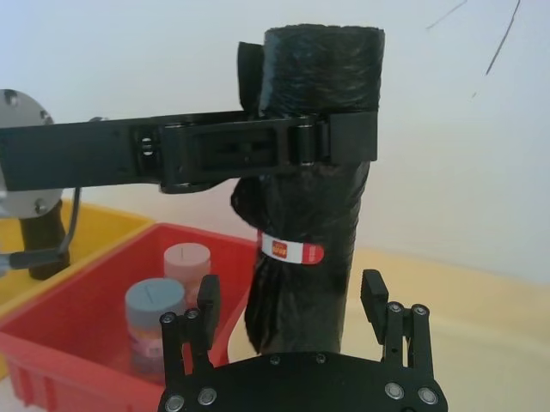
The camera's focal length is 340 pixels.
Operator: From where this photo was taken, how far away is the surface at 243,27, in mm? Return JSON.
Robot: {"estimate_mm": 443}
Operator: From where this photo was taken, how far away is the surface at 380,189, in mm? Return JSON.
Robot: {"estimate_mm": 460}
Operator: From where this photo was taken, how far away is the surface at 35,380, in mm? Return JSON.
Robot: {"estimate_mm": 261}
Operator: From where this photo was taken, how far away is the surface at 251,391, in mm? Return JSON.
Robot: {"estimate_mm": 100}
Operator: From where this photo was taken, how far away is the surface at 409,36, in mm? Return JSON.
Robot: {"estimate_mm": 399}
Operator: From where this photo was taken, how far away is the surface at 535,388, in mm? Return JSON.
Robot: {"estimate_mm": 348}
